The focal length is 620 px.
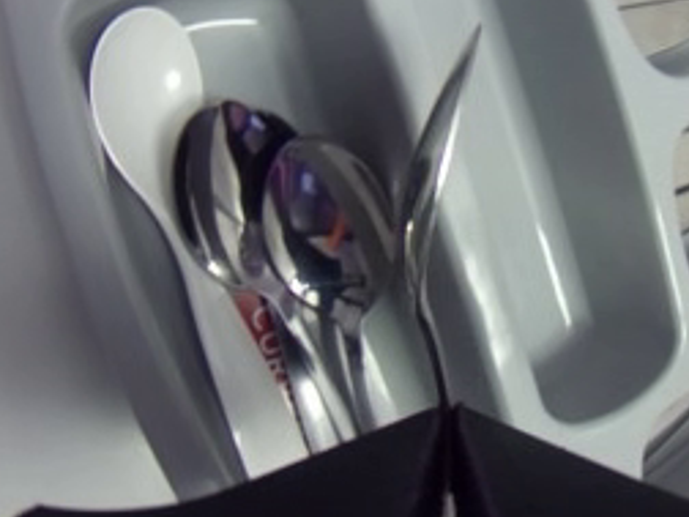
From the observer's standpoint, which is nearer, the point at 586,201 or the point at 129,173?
the point at 129,173

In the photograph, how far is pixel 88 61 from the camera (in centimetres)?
11.6

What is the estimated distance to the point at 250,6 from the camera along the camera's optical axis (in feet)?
0.447

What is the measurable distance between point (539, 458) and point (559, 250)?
3.68 inches

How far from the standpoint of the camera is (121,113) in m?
0.120

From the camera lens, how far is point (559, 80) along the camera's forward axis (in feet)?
0.456

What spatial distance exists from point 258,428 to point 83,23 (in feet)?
0.311

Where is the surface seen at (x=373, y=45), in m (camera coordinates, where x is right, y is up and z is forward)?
(0.005, 0.041, 0.116)

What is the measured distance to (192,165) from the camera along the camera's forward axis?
12.4cm

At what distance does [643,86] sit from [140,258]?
0.381ft

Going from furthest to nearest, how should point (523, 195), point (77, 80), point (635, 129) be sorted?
point (523, 195)
point (635, 129)
point (77, 80)

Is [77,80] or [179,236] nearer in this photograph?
[77,80]

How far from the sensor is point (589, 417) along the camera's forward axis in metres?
0.133

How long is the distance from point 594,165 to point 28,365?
14.2 centimetres

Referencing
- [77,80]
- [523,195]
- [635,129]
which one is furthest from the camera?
[523,195]

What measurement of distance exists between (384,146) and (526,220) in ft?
0.166

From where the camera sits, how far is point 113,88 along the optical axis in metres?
0.118

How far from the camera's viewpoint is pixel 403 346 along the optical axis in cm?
14.6

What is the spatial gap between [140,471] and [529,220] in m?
0.116

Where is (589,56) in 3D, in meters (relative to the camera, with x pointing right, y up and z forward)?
(0.055, 0.047, 0.129)

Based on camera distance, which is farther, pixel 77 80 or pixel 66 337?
pixel 66 337

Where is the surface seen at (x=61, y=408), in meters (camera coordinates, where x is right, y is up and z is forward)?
(-0.067, -0.034, 0.132)

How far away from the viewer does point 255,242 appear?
4.89 inches
